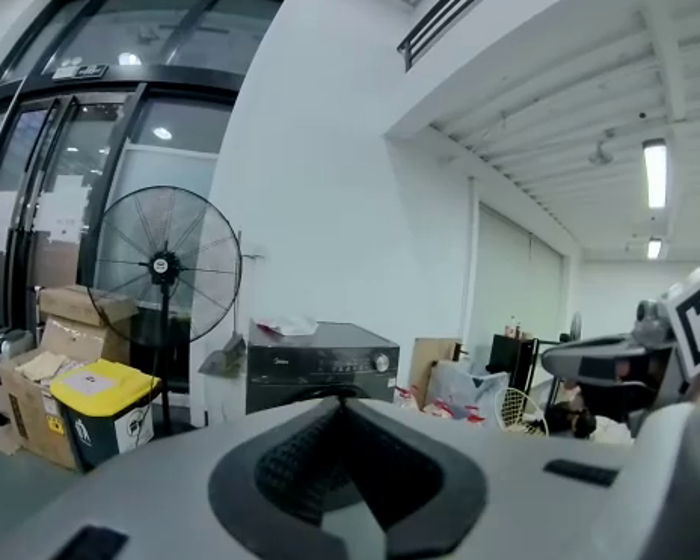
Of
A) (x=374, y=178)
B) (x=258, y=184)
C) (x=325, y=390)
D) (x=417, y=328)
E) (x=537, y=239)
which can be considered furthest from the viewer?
(x=537, y=239)

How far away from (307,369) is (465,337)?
6.514 ft

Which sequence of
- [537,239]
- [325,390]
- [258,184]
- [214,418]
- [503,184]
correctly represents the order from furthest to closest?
[537,239], [503,184], [258,184], [214,418], [325,390]

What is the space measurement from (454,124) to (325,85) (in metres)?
1.224

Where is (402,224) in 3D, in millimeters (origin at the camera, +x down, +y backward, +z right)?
(-470, -1869, 438)

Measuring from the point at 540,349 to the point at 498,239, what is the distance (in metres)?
1.505

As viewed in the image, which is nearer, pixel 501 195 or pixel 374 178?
pixel 374 178

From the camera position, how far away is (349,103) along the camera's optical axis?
166.0cm

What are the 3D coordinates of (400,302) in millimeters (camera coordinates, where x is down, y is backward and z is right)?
(187, -1864, 421)

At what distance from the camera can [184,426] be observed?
3.731ft

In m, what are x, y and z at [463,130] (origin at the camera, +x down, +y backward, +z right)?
(-1.454, -1.878, 1.111)

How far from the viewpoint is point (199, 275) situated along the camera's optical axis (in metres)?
1.222

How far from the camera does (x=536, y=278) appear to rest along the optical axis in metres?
3.307

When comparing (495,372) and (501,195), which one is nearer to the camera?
(495,372)

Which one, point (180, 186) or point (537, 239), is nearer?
point (180, 186)

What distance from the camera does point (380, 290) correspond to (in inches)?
70.12

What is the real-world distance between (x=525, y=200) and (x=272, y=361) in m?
3.706

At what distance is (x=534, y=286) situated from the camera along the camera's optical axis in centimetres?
327.6

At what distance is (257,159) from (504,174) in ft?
9.192

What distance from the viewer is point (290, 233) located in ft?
4.862

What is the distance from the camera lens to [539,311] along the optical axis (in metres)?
3.381

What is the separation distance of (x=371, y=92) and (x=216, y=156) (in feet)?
4.826

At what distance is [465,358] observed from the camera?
6.886 ft
